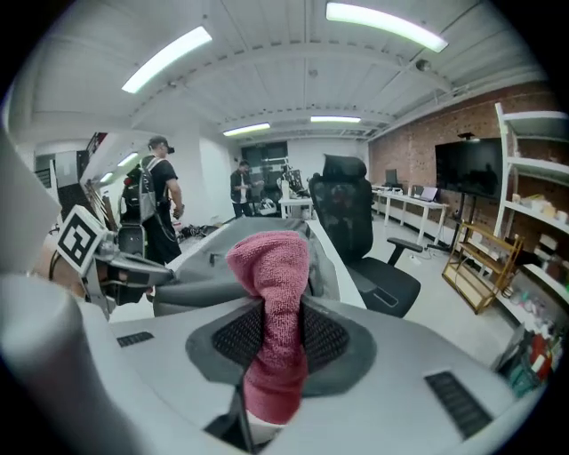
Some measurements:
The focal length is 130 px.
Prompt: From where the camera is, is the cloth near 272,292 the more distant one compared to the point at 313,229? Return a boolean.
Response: false

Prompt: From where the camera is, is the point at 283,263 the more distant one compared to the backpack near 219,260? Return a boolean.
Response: false

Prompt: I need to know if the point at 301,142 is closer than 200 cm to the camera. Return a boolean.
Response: false

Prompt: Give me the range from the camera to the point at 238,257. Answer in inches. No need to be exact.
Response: Estimated at 4 in.

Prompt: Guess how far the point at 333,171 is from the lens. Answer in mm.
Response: Estimated at 720 mm.

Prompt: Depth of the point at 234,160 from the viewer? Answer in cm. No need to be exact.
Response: Close to 430 cm.

